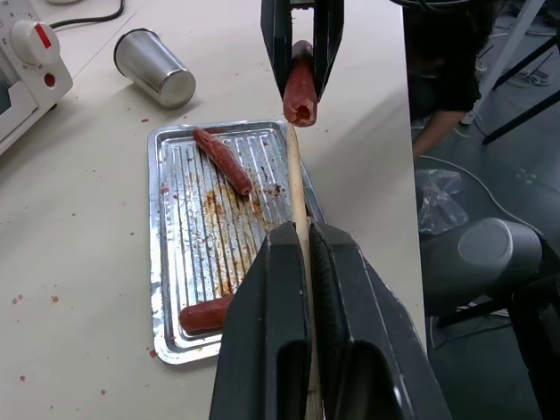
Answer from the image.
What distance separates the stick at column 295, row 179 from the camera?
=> 4.8 inches
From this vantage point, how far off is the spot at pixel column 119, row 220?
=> 11.4 inches
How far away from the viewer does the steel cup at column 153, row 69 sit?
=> 14.0 inches
